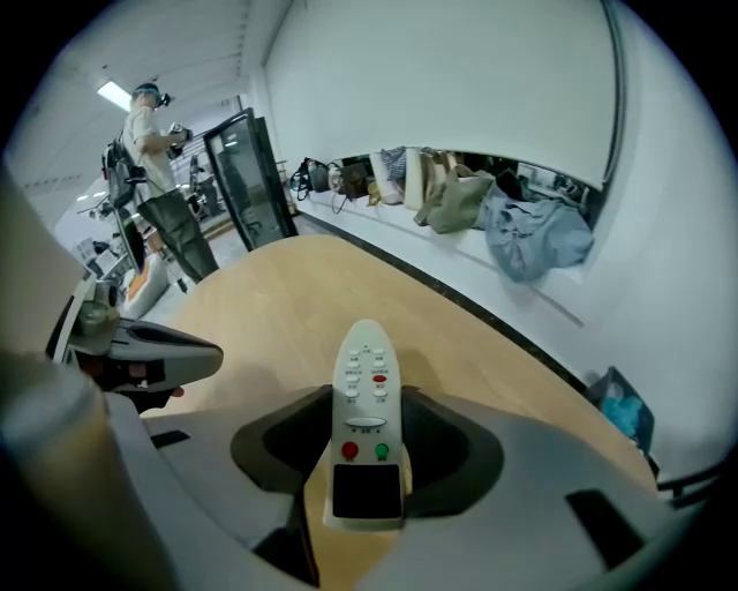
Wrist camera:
Operator: What margin of depth does the spot at pixel (343,170) have over the spot at pixel (423,194)? Reply in plain English.
Robot: 27.3 centimeters farther.
Operator: What's the range from the camera to the remote at (367,373)? Reply in plain English.
Robot: 10.1 centimeters, roughly.
Operator: Which is nearest the camera out of the spot at pixel (373,316) and the spot at pixel (277,306)? Reply in plain English.
Robot: the spot at pixel (373,316)
Operator: Which is the more faraway one, the spot at pixel (243,240) or the spot at pixel (486,219)? Reply in plain English.
Robot: That's the spot at pixel (243,240).
Operator: depth from camera for the spot at pixel (418,426)
Reply in plain English.
Robot: Somewhere near 7.6 centimeters.
Operator: The spot at pixel (373,316) from the remote at (367,373), distance? Reply in plain English.
Robot: Just about 12.2 centimeters.
Operator: Compute the norm of the vector from the spot at pixel (243,240) to the spot at pixel (418,426). Reply in plain English.
Robot: They're about 144.8 centimeters apart.
Operator: distance from the spot at pixel (423,194) to the spot at pixel (486,219)? Reply in plain English.
Robot: About 26.1 centimeters apart.
